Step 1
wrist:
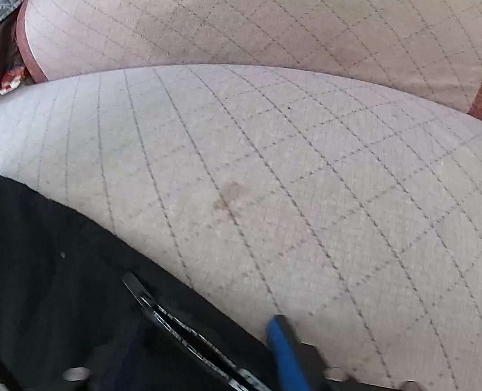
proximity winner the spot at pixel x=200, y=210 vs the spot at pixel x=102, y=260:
The spot at pixel x=102, y=260.
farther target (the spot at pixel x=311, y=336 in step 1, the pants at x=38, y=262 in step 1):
The pants at x=38, y=262 in step 1.
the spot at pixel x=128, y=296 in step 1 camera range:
13 cm.
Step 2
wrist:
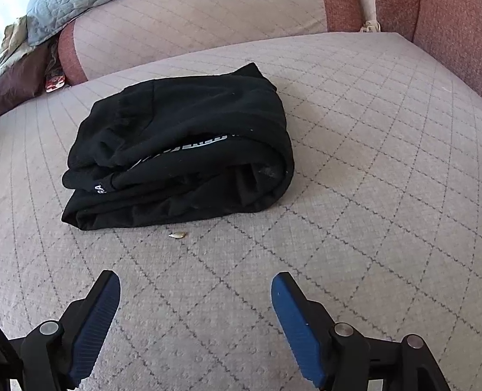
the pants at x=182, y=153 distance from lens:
17 cm.
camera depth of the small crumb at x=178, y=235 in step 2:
19 cm.
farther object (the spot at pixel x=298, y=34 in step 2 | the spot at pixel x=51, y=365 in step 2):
The spot at pixel x=298, y=34 in step 2.
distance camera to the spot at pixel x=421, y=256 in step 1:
14 cm.
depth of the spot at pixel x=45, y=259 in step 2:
18 cm.
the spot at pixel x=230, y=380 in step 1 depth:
10 cm.
